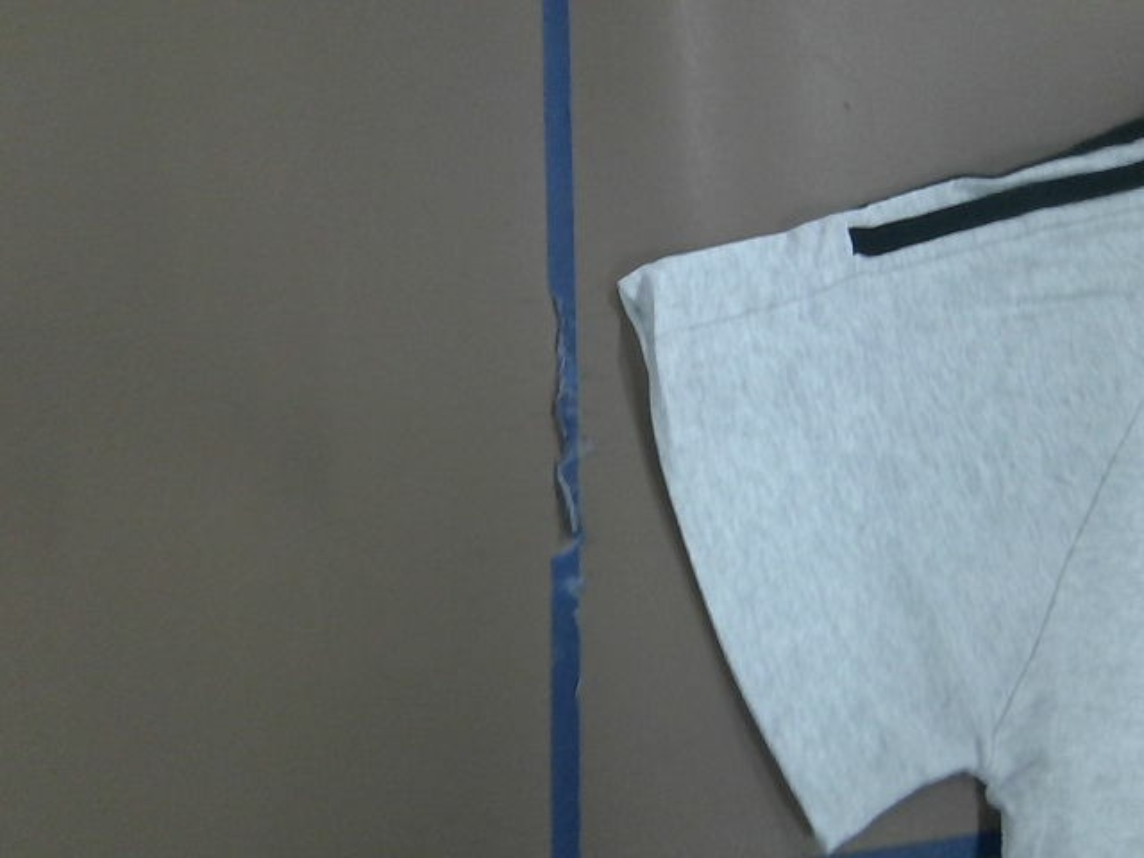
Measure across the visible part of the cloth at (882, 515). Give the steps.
Actual span ≈ 23.5 cm
Edges: (882, 201), (882, 810)
Apparent span = 810 - 201 = 609 px
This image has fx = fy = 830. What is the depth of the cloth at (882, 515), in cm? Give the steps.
Depth = focal length × actual span / apparent span = 830 × 23.5 / 609 = 32.0 cm
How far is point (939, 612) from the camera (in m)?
0.320
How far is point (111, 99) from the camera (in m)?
0.265
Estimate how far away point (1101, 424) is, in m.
0.348
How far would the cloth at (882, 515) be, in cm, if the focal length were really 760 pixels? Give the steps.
Depth = focal length × actual span / apparent span = 760 × 23.5 / 609 = 29.3 cm
